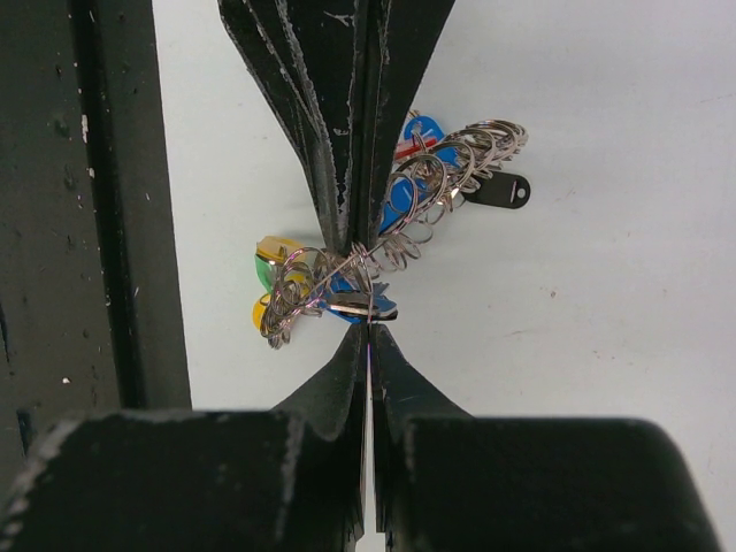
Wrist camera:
Pixel [285, 27] is how far from the camera?
8.9 centimeters

how far is it pixel [136, 244] to pixel [27, 314]
7.6 centimeters

Check which of pixel [712, 194] and pixel [29, 303] is farther from the camera.
pixel [712, 194]

Where along the depth axis is pixel [27, 314], counting from the camera?
27.0 centimeters

Measure pixel [712, 194] to pixel [713, 469], straight line.
23.0 centimeters

